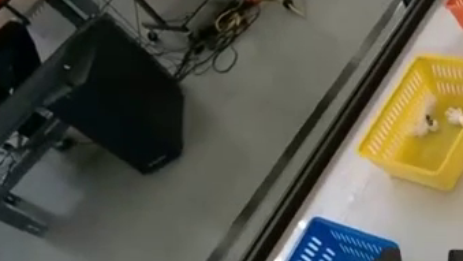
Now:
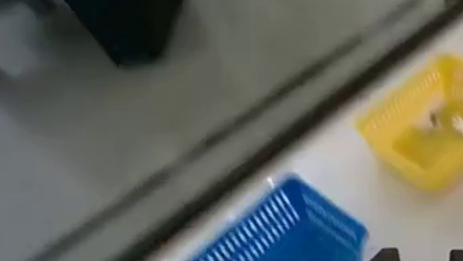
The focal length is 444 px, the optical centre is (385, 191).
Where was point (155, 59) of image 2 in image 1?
[176, 157]
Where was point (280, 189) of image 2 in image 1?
[310, 232]
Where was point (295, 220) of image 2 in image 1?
[331, 256]
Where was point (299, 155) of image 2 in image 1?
[322, 195]
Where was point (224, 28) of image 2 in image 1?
[225, 104]
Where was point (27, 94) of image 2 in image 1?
[78, 226]
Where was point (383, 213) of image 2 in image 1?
[408, 224]
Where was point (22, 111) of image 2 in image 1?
[78, 242]
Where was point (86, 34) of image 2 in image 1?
[110, 155]
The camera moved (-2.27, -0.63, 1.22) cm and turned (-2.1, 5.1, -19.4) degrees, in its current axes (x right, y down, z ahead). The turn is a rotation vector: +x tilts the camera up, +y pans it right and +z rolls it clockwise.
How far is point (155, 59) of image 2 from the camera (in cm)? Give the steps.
Same point in image 1: (176, 157)
Lens distortion: small
Corrected for the turn = (176, 157) rotated by (2.1, -5.1, 19.4) degrees = (152, 61)
Parallax in x = 152 - 155 = -3 px, too small to triangulate
Depth by eye ≈ 226.8 cm
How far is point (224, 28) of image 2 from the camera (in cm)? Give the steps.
Same point in image 1: (225, 104)
Lens distortion: small
Corrected for the turn = (225, 104) rotated by (2.1, -5.1, 19.4) degrees = (221, 27)
Parallax in x = 221 - 224 = -3 px, too small to triangulate
Depth by eye ≈ 236.3 cm
